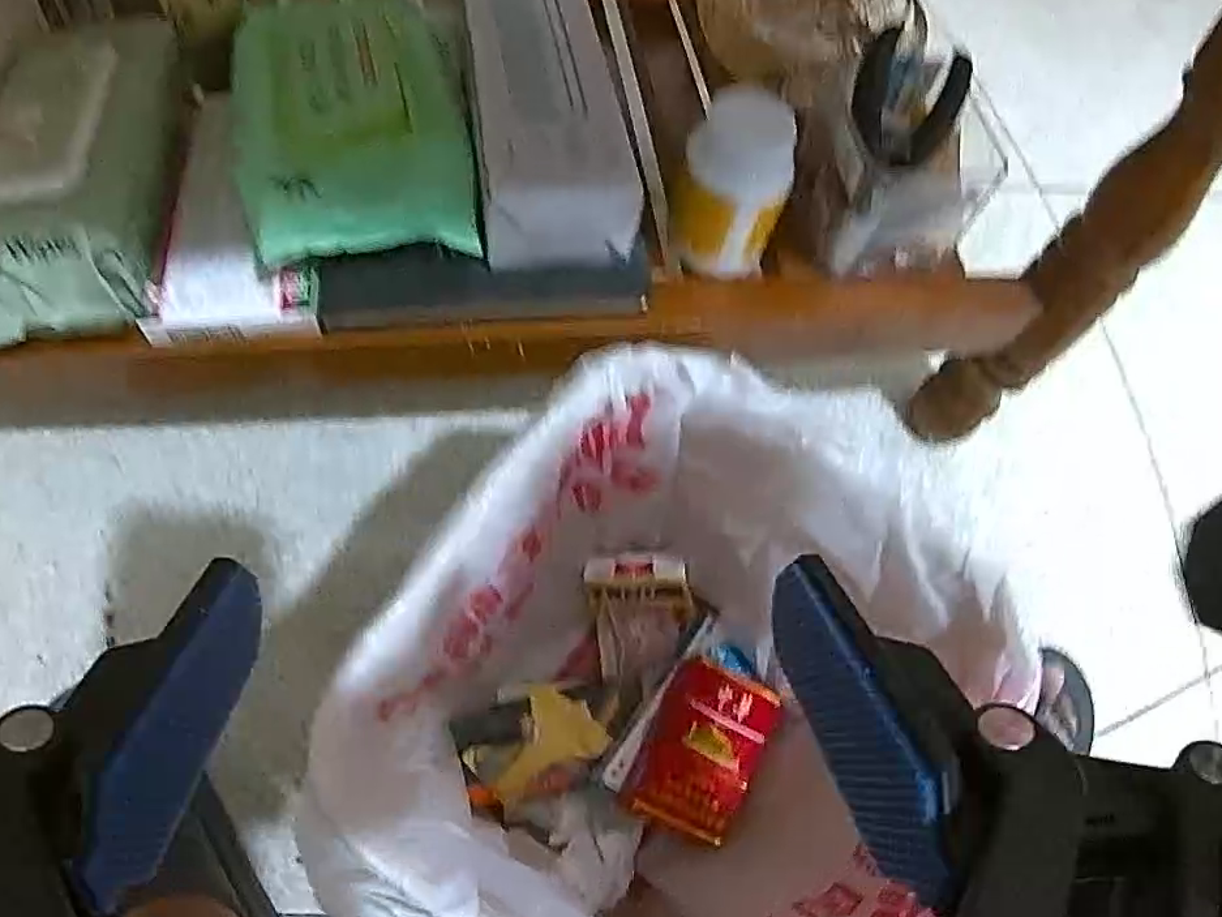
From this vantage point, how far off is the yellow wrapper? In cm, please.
32.8 cm.
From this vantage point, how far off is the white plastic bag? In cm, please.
28.9 cm.
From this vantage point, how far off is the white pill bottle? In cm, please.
32.4 cm.
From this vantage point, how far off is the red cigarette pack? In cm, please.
35.3 cm.
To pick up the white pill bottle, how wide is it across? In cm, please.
4.9 cm.
